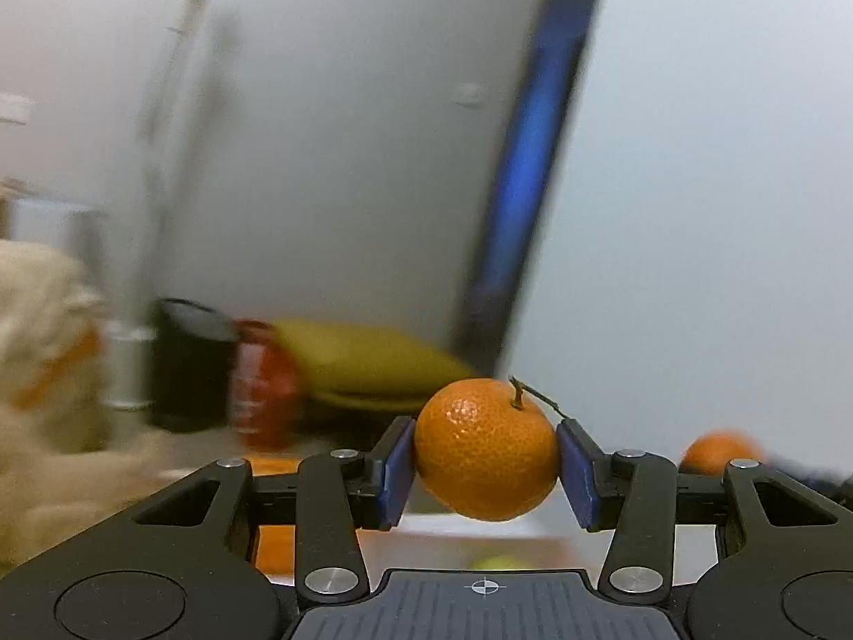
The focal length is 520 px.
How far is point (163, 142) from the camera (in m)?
1.471
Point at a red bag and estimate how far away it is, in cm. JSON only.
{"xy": [264, 382], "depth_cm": 148.8}
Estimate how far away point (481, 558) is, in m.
0.416
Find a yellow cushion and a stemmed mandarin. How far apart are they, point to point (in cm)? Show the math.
Yellow cushion: at (371, 361), depth ≈ 154.9 cm
Stemmed mandarin: at (485, 449), depth ≈ 12.6 cm
Difference in the image plane ≈ 36.1 cm
Depth difference = 154.9 - 12.6 = 142.3 cm
Straight-line distance = √(difference in the image plane² + depth difference²) = √(36.1² + 142.3²) = 146.8 cm
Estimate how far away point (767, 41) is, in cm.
60.1
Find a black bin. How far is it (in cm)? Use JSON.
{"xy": [192, 361], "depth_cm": 141.3}
